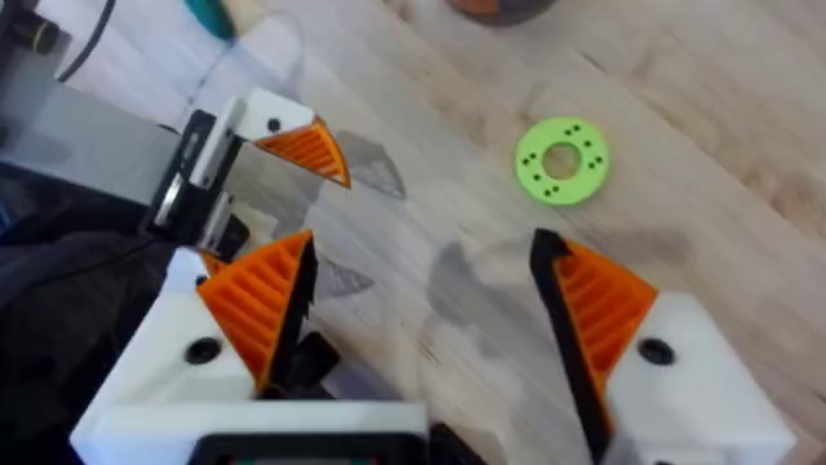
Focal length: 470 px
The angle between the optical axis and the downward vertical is 12°.
